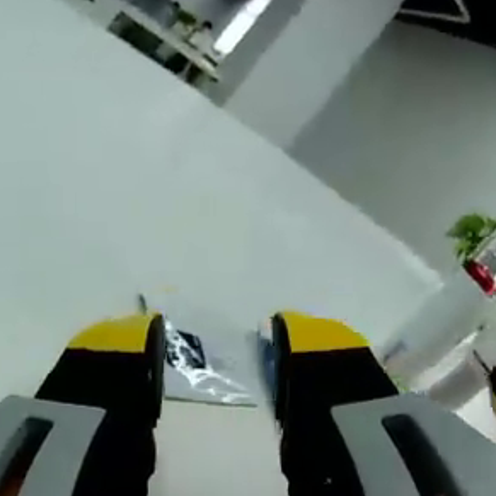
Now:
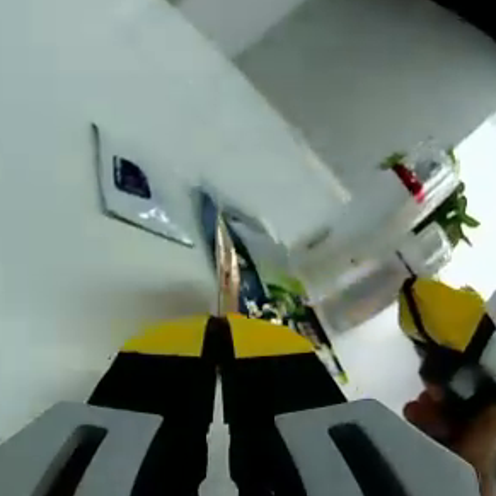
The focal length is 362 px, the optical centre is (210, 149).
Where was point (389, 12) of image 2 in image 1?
[434, 64]
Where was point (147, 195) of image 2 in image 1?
[202, 363]
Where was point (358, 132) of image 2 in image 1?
[426, 194]
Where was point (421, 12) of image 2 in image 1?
[464, 56]
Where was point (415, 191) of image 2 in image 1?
[487, 287]
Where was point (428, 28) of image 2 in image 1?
[474, 70]
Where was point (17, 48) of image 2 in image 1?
[51, 218]
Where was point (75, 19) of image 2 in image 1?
[115, 160]
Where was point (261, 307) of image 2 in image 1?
hidden
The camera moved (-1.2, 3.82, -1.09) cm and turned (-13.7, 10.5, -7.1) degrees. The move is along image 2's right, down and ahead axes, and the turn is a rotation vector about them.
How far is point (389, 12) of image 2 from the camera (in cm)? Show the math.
Same point in image 1: (434, 64)
Lens distortion: too large to triangulate
Depth by eye ≈ 294.5 cm
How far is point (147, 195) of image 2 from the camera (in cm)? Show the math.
Same point in image 1: (202, 363)
Lens distortion: too large to triangulate
Depth by eye ≈ 18.6 cm
